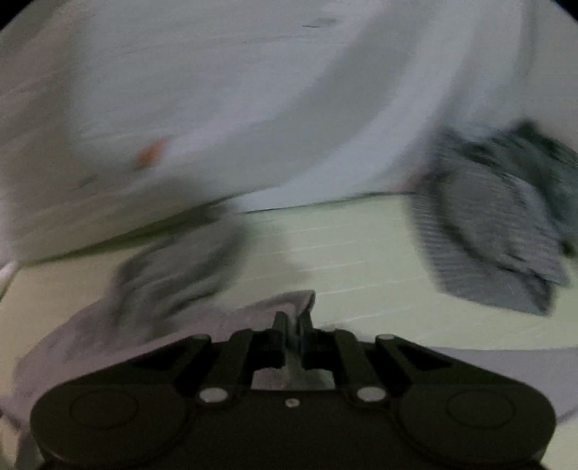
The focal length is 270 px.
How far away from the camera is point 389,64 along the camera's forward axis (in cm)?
32.4

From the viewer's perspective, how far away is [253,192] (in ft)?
1.47

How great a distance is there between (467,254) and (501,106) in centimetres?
41.8

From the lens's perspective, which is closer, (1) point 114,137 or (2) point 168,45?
(2) point 168,45

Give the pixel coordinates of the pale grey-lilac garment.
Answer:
(274, 306)

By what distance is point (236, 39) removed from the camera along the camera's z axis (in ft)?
0.81

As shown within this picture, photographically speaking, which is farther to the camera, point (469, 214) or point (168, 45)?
point (469, 214)

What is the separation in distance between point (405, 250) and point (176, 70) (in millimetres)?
403

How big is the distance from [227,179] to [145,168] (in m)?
0.13

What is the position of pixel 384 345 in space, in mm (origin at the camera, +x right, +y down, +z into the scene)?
(28, 31, 80)

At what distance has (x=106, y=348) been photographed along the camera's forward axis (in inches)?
9.83

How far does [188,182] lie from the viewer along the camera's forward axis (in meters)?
0.38

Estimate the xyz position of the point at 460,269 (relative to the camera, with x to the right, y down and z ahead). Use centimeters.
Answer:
(23.3, 2.9, 33.6)

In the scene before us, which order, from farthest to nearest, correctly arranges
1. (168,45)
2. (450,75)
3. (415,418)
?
1. (450,75)
2. (168,45)
3. (415,418)

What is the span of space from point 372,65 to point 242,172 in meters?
0.26

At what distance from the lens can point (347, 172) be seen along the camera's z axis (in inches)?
17.85

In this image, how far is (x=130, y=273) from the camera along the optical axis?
0.34 m

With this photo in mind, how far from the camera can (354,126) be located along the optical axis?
39.9cm

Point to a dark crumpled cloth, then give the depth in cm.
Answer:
(173, 267), 33.3 cm
